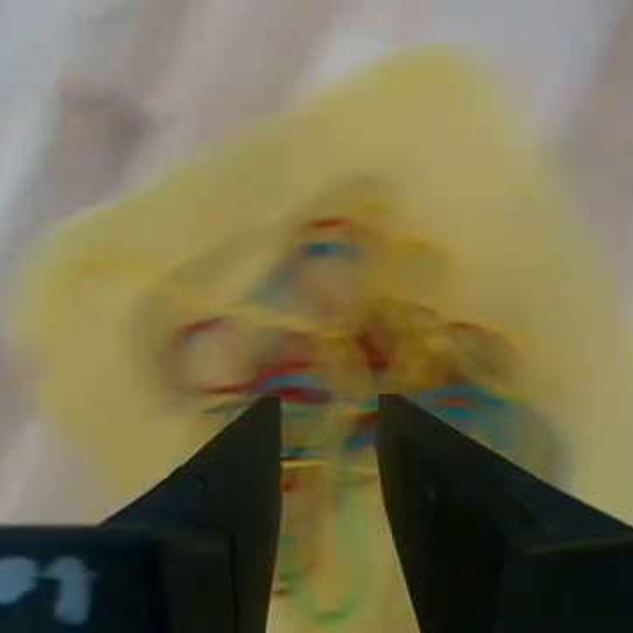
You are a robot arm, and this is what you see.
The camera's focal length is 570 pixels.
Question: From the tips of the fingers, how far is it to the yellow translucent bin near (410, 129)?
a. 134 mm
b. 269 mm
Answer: a

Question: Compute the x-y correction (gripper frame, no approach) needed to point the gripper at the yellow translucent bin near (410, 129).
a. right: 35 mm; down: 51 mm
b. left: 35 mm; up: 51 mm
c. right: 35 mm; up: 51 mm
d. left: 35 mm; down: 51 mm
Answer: c

